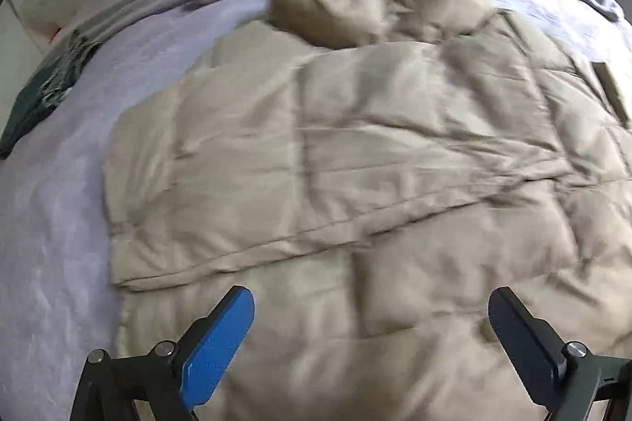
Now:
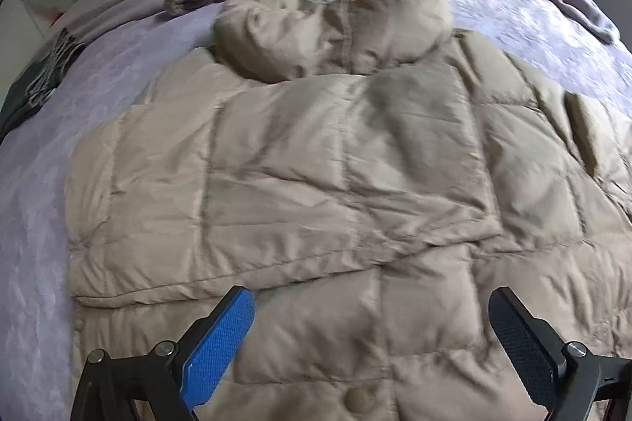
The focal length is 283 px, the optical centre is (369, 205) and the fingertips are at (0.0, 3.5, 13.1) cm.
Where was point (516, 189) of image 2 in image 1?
[575, 136]
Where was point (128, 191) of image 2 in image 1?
[201, 152]
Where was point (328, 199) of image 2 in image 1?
[431, 143]
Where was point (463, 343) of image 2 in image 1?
[567, 260]
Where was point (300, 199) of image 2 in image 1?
[408, 142]
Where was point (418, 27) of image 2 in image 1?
[472, 4]
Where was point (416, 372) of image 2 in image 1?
[535, 292]
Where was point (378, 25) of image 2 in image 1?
[438, 1]
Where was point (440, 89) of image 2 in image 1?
[505, 54]
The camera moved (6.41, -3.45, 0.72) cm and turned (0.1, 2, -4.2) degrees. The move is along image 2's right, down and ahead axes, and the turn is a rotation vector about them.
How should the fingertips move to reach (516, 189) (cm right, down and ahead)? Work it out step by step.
Same point in image 1: (575, 136)
Lens distortion: too large to triangulate
Estimated depth ≈ 19.0 cm
Right of the camera ≈ 10.9 cm
Down from the camera ≈ -1.2 cm
From the fingertips = (right, down, depth) − fingertips = (10.9, -1.2, 19.0) − (0.0, 3.5, 13.1) = (10.9, -4.7, 5.9) cm
Is that point where the fingertips would close? no
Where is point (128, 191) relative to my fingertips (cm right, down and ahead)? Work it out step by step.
Same point in image 1: (201, 152)
Lens distortion: too large to triangulate
Estimated depth ≈ 15.4 cm
Right of the camera ≈ -18.1 cm
Down from the camera ≈ -1.0 cm
From the fingertips = (right, down, depth) − fingertips = (-18.1, -1.0, 15.4) − (0.0, 3.5, 13.1) = (-18.1, -4.5, 2.3) cm
Is that point where the fingertips would close? no
